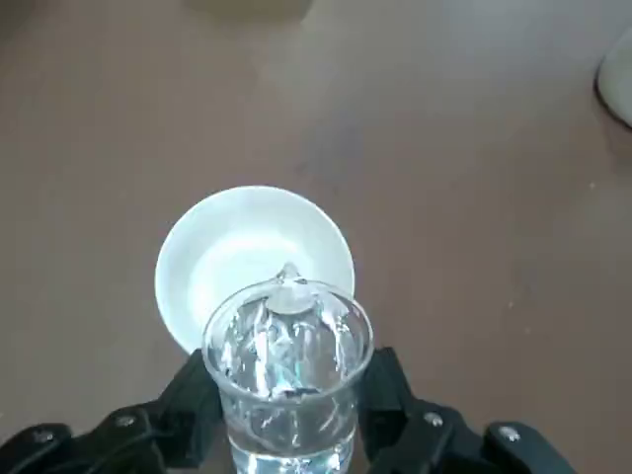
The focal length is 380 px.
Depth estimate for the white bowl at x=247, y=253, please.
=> About 26.4 centimetres from the camera.
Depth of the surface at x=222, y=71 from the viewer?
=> Roughly 33.7 centimetres from the viewpoint.
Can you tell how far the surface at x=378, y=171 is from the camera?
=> Close to 32.8 centimetres.
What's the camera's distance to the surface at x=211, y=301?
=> I'd estimate 24.6 centimetres.
